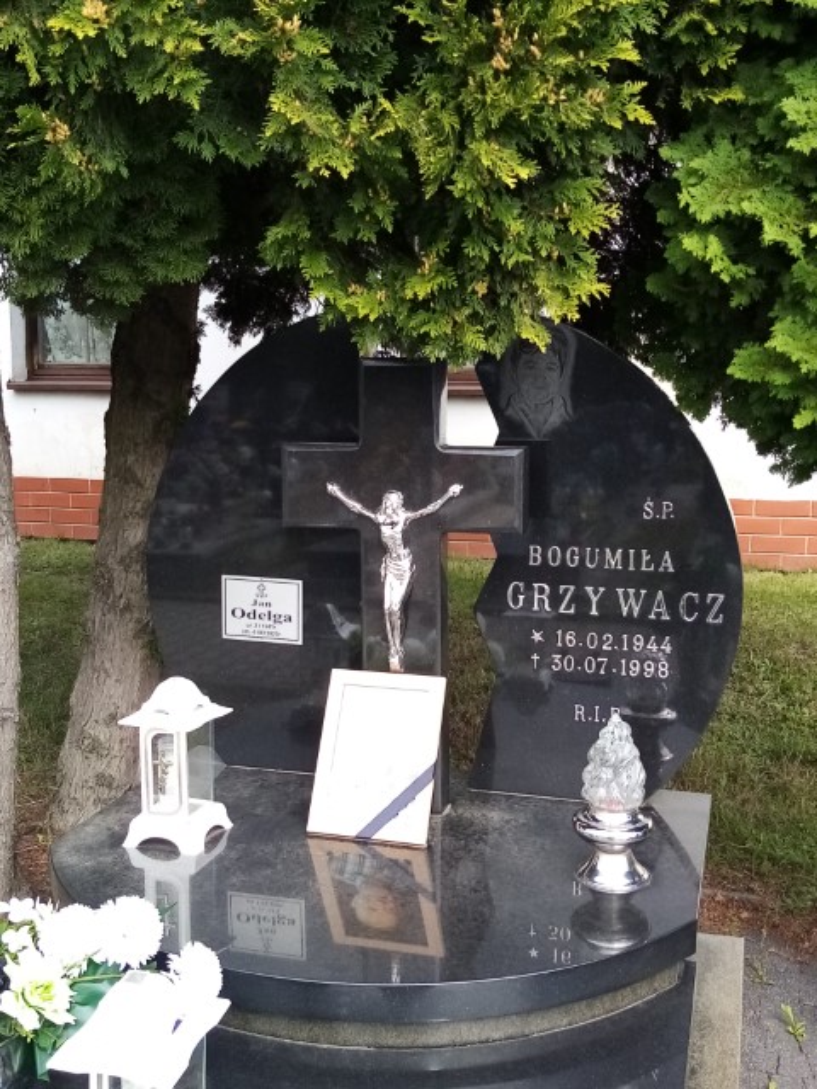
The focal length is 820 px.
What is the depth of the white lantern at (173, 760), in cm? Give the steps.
Opposite edges: (180, 677), (181, 856)
Actual size ≈ 33.8 cm
Apparent size = √((181 − 180)² + (856 − 677)²) = 179 px
Depth = focal length × actual size ÷ apparent size = 820 × 33.8 ÷ 179 = 154.8 cm
